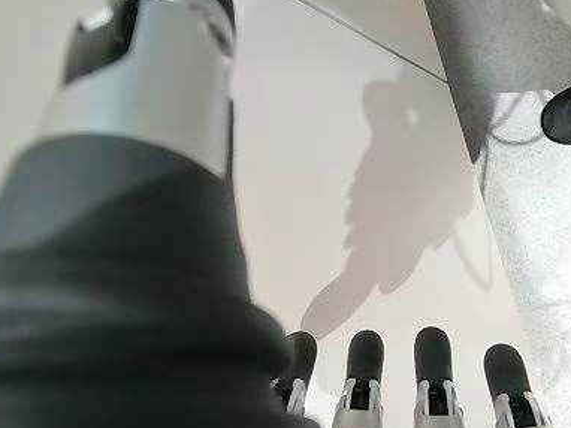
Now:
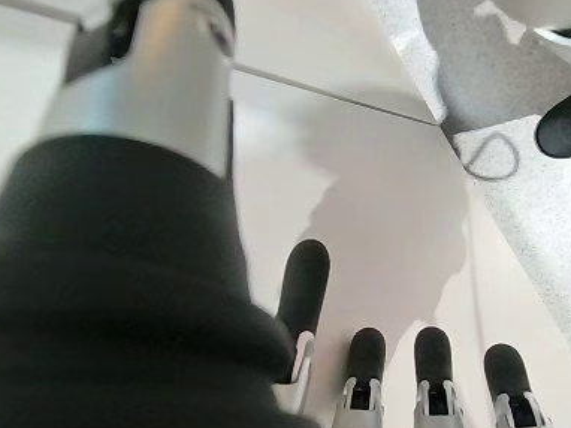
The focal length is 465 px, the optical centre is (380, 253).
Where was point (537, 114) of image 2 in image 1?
[548, 93]
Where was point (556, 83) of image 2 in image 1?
out of view
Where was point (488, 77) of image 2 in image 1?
[511, 45]
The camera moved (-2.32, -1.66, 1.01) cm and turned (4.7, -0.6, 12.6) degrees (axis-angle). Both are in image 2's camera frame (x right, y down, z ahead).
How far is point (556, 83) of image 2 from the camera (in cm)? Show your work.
Match in image 1: out of view, so can't triangulate
Estimated depth ~ 58.7 cm
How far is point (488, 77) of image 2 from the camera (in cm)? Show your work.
Match in image 1: (511, 45)
Lens distortion: small
With the camera's turn undone = (511, 45) rotated by (-4.7, 0.6, -12.6) degrees = (469, 66)
Disparity in x = 469 - 488 = -19 px
Pixels from centre = 469 - 380 = 89 px
Depth = (focal length * move right - pixels from centre * move ahead) / disparity = (465 * (-2.32) - 89 * 1.01) / (-19) = (-1078.8 - 89.89) / (-19) = -1168.69 / (-19) = 61.5 cm
